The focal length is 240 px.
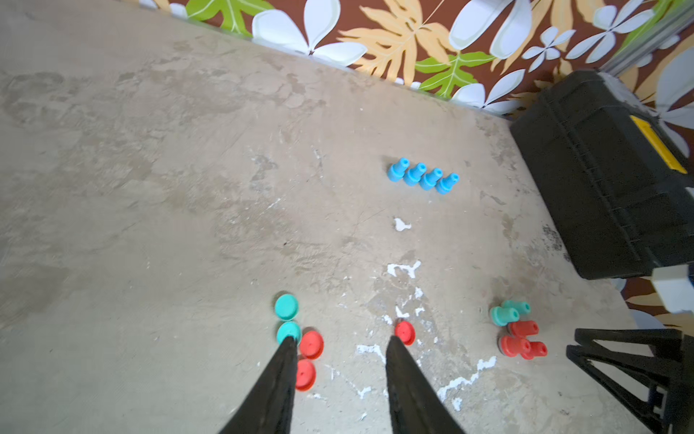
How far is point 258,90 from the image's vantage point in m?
0.394

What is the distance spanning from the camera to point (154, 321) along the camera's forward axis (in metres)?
0.229

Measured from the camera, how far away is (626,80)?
606 millimetres

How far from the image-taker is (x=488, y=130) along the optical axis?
0.616 meters

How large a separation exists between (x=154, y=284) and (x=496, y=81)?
794 millimetres

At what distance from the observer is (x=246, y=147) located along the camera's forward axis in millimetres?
342

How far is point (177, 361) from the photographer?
0.223 meters

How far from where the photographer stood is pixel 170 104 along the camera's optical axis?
0.327 m

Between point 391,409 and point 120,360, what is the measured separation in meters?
0.250

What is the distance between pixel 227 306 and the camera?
0.255 metres

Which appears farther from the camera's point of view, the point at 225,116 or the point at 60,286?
the point at 225,116

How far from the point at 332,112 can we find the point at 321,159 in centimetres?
10.7

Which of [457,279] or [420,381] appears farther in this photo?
[457,279]

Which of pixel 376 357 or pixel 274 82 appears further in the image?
pixel 274 82

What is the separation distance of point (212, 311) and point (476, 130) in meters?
0.642

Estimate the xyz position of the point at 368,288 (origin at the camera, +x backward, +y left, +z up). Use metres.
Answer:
(-0.321, -0.032, -0.092)

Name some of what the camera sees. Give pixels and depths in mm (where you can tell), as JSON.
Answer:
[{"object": "black toolbox", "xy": [608, 181], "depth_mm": 464}, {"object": "single red cap", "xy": [405, 332]}]

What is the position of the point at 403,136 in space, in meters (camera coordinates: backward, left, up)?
(-0.483, -0.119, 0.143)
